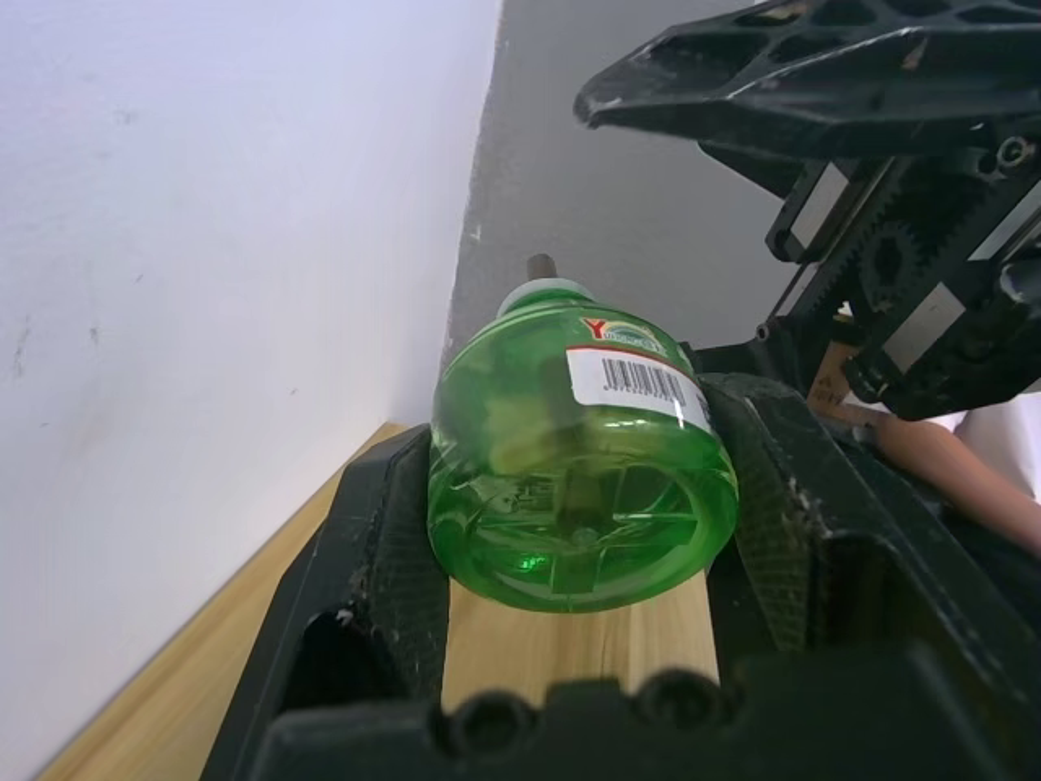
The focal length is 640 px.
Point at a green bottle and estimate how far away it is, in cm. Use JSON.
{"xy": [583, 484], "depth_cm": 8.0}
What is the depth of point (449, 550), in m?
0.085
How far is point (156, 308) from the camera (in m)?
0.241
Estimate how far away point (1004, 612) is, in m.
0.062
